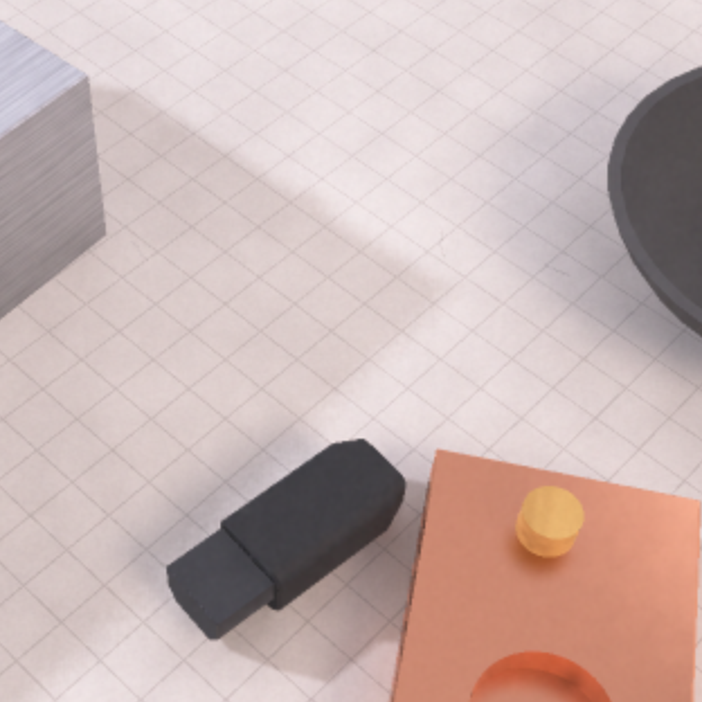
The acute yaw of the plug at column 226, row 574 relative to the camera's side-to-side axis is 42°.
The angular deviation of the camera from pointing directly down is 38°.
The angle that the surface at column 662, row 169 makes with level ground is 47°.
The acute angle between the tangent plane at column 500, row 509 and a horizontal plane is 0°.
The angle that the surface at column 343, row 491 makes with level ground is 0°.
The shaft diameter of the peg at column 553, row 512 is 1 centimetre.
